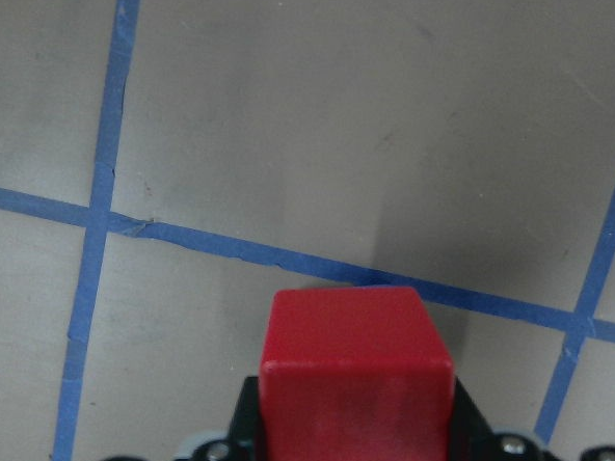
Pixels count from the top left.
Which is further off, the spot at [69, 252] or the red block at pixel [356, 368]? Return JSON. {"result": "spot at [69, 252]"}
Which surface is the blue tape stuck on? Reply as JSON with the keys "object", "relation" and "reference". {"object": "blue tape", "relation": "on", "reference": "grey surface"}
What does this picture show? A red block is seen close up at the bottom of the view, above a grey surface marked with crossing lines of blue tape, with parts of a gripper at the lower edge.
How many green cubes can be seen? There are no green cubes in view.
distance the spot at [485, 349] and the red block at pixel [356, 368]
In millimeters, please. Roughly is fine. Return JSON. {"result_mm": 137}
